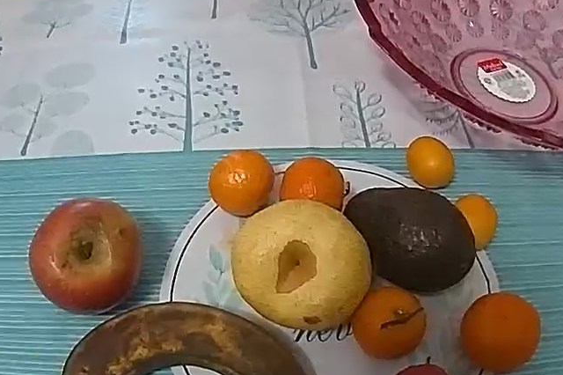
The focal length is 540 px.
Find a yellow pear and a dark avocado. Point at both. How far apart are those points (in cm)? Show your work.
Yellow pear: pixel (299, 262), depth: about 27.3 cm
Dark avocado: pixel (412, 240), depth: about 29.0 cm
Offset across the image: about 6.3 cm
Depth offset = 29.0 - 27.3 = 1.7 cm
Distance = sqrt(offset across the image^2 + depth offset^2) = sqrt(6.3^2 + 1.7^2) = 6.5 cm
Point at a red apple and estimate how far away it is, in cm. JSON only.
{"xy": [86, 253], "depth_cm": 27.5}
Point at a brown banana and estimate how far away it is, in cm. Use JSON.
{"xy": [196, 349], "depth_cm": 27.0}
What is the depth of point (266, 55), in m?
0.435
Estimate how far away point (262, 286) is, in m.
0.270
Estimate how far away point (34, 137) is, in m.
0.379
